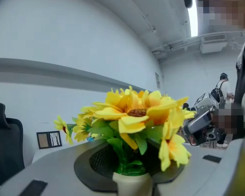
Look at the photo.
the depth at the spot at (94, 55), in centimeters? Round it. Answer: 76
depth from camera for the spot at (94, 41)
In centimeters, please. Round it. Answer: 76
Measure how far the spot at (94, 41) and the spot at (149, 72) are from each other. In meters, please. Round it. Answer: 1.50
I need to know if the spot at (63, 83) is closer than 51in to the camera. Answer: yep
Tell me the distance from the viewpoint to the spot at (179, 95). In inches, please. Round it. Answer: 90
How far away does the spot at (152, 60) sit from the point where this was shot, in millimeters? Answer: 2176
